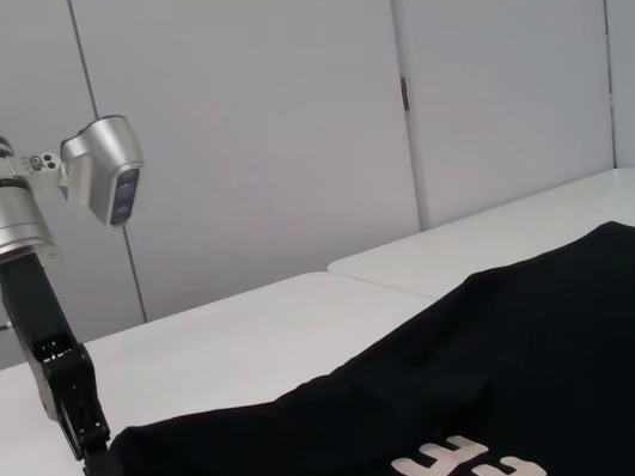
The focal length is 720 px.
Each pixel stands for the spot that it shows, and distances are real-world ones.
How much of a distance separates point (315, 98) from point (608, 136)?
1.774 feet

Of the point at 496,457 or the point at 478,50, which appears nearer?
the point at 496,457

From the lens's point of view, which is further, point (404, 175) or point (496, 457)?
point (404, 175)

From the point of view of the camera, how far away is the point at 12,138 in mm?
728

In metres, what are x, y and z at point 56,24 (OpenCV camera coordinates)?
(-0.259, -0.212, 0.733)

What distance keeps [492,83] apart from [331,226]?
323 millimetres

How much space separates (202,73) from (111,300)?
0.272 meters

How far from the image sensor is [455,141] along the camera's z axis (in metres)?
1.018

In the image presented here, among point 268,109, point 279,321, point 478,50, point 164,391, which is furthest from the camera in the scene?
point 478,50

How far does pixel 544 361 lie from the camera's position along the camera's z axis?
0.534 metres

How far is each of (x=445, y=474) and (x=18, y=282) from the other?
10.60 inches

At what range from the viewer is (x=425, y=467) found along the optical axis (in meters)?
0.424

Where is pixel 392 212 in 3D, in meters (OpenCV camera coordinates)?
(0.103, -0.035, 0.986)

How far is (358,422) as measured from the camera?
19.12 inches

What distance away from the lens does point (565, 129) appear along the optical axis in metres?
1.116

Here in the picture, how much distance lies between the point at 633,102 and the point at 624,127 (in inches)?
1.67

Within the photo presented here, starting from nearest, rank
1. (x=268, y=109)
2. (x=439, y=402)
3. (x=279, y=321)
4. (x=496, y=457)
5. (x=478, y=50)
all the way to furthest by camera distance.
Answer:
(x=496, y=457) → (x=439, y=402) → (x=279, y=321) → (x=268, y=109) → (x=478, y=50)

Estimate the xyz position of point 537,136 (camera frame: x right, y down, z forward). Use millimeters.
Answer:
(333, -153, 1092)

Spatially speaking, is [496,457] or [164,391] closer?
[496,457]

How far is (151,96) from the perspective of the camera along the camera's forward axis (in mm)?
793

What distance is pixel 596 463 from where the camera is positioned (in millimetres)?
400

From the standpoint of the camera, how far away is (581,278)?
2.281 ft

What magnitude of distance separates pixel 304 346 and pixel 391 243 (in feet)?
1.174
